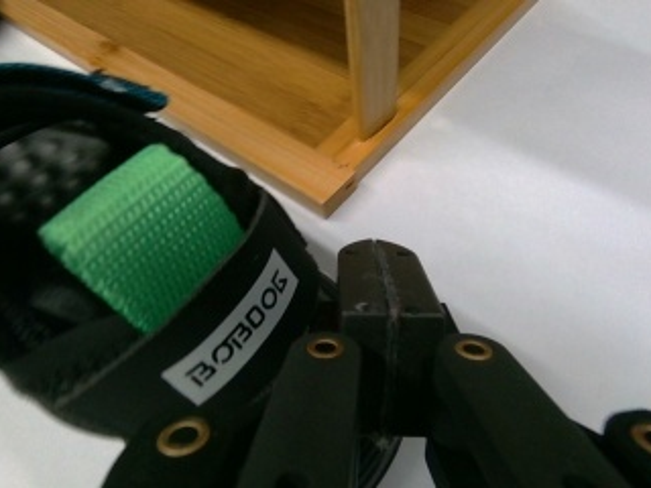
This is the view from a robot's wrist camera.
The z-distance from the camera to the spot at <224, 352> is 8.2 centimeters.
Out of the spot at <625, 35> and the spot at <352, 161>, closest to the camera is the spot at <352, 161>.
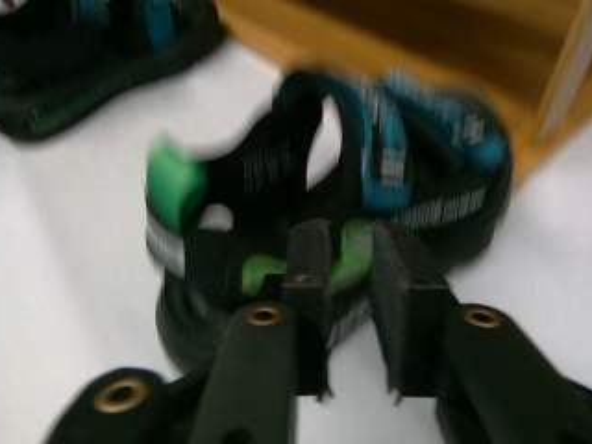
The z-distance from the camera to the spot at <15, 234> is 24.6 centimeters.
Out of the spot at <585, 37> and the spot at <430, 370>, closest to the camera is the spot at <430, 370>.
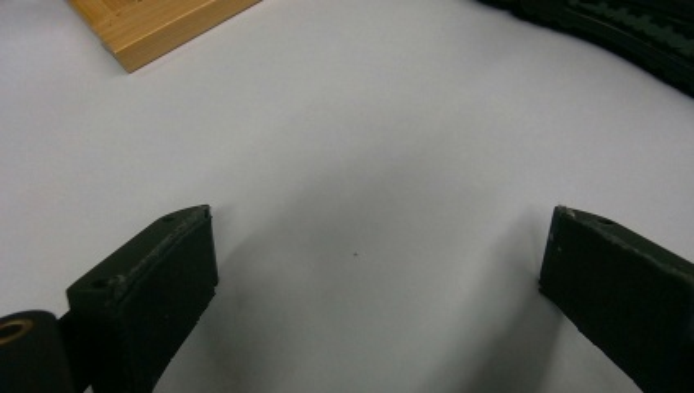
The z-distance from the camera to the spot at <504, 69> is 13.6 centimeters.
Out of the spot at <513, 321> and the spot at <372, 148>, closest to the camera is the spot at <513, 321>.
